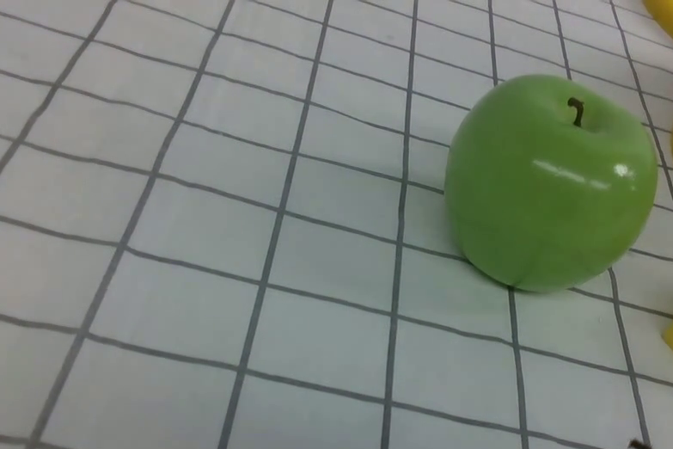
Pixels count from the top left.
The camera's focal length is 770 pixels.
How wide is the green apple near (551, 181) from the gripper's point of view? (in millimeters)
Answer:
77 millimeters
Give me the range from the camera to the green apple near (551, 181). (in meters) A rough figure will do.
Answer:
0.26 meters
